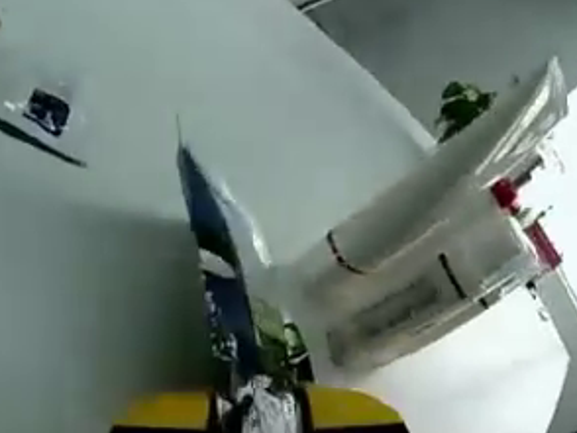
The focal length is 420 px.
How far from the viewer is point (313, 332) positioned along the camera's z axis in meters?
0.224

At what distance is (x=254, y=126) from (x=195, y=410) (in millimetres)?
275

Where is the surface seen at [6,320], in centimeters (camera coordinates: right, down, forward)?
(-8.9, 3.4, 10.7)

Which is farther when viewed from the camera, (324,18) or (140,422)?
(324,18)

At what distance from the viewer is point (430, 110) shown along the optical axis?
2.682 m

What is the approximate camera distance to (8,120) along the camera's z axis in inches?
5.86

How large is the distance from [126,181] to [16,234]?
68mm

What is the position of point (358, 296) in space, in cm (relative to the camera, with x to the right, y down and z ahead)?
(4.0, 4.6, 23.0)

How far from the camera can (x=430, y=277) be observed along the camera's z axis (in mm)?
195

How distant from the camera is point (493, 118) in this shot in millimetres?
178

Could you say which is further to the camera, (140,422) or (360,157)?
(360,157)

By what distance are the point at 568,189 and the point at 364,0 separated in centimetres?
221.5

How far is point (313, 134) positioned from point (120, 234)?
0.998ft

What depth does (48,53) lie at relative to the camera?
0.632 ft

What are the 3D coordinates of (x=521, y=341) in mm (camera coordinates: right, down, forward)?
(444, 241, 673)

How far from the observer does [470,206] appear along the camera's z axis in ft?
0.705

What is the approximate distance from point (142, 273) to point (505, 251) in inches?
6.50

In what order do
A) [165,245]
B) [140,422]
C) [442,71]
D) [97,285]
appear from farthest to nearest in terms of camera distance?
[442,71]
[165,245]
[97,285]
[140,422]

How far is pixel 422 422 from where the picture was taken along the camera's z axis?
0.825ft

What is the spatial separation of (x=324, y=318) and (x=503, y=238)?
113 millimetres

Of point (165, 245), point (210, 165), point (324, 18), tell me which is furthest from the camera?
point (324, 18)

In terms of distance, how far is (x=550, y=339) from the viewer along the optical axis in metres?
1.066

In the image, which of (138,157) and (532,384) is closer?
(138,157)
